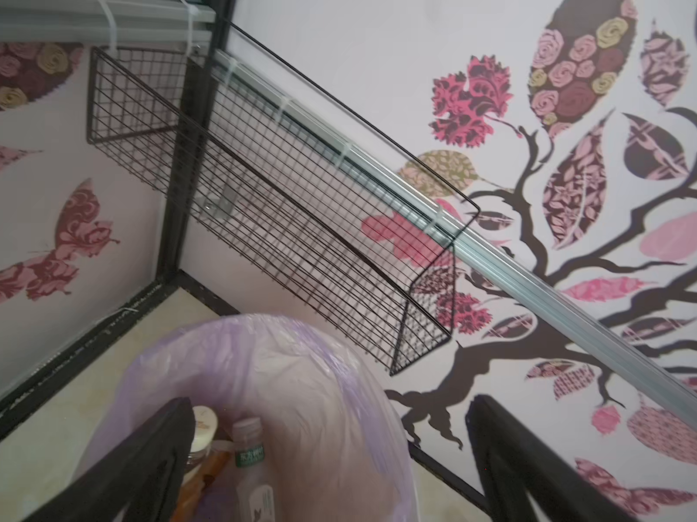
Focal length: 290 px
(1) Can you tell how far the spot at pixel (278, 412) is from the camera? No need to be exact.
Solution: 412 mm
(2) what is distance between the spot at pixel (370, 59) and the spot at pixel (440, 21)
No need to be exact.
Solution: 75 mm
(3) Depth of the spot at pixel (440, 21) from the viewer? No need to be exact.
Solution: 288 mm
(4) Depth to the spot at pixel (370, 59), please. No need to be exact.
Solution: 320 mm
(5) Are the camera and the spot at pixel (466, 392) more than 770 mm apart?
Solution: no
(6) The spot at pixel (132, 366) vs the spot at pixel (292, 102): is the first one nearer the camera?
Solution: yes
(7) Please verify whether the lens is less than 700 mm from the spot at pixel (223, 458).
Solution: yes
